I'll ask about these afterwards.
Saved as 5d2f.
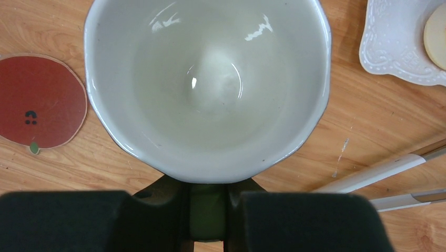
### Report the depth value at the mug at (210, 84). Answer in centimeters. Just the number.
11.1

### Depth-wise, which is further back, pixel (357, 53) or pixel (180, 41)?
pixel (357, 53)

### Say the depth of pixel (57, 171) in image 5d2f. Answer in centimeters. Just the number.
19.8

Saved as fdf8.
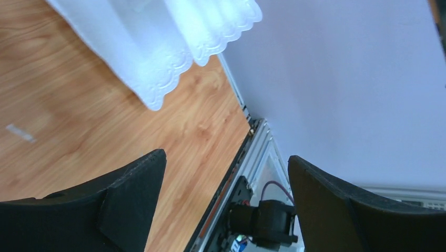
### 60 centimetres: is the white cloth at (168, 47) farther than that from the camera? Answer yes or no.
No

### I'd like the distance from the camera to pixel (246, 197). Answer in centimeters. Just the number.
56.8

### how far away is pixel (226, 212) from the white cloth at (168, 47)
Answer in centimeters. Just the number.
35.1

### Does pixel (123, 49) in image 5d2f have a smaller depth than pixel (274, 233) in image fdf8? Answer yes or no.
Yes

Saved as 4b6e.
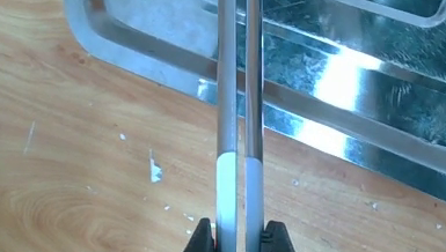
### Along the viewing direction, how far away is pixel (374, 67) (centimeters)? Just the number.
21.9

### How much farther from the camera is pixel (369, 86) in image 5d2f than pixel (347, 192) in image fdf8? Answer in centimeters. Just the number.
14.5

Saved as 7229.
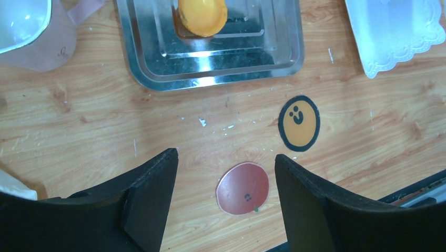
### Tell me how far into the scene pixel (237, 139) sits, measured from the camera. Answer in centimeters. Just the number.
33.5

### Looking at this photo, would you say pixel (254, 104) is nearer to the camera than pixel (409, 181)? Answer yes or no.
Yes

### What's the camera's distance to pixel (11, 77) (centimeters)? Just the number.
23.8

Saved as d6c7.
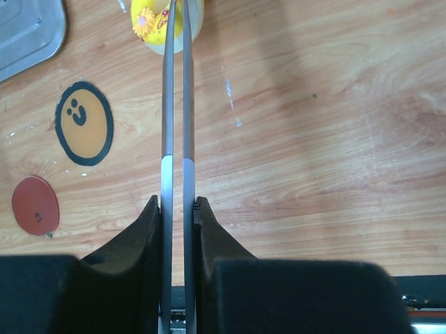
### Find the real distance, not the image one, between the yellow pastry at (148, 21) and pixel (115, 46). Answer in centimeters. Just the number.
9.9

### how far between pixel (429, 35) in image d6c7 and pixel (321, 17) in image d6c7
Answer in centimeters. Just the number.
7.2

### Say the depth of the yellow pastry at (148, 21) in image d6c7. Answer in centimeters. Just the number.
21.1

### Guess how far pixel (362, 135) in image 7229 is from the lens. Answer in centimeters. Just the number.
42.7

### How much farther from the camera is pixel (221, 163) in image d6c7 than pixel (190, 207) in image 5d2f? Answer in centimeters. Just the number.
19.0

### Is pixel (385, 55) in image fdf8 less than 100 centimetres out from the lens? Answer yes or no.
Yes

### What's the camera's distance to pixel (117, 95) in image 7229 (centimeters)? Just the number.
27.5

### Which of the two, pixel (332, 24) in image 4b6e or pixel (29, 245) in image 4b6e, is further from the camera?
pixel (29, 245) in image 4b6e

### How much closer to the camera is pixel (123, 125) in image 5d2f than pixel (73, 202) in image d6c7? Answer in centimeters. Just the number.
26.6

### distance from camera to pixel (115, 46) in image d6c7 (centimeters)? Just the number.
29.2

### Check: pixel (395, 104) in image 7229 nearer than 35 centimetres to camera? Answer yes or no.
No

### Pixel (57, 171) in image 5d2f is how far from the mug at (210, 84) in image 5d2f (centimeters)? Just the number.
17.6

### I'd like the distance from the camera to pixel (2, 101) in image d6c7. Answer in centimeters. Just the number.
35.5

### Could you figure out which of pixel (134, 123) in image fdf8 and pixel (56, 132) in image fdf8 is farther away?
pixel (134, 123) in image fdf8

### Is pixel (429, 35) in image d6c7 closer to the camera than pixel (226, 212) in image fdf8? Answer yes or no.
Yes

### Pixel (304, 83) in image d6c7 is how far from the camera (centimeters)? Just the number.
24.3

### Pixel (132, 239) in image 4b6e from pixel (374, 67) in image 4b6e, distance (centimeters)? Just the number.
16.4

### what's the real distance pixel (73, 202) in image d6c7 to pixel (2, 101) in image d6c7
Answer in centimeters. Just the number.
16.5

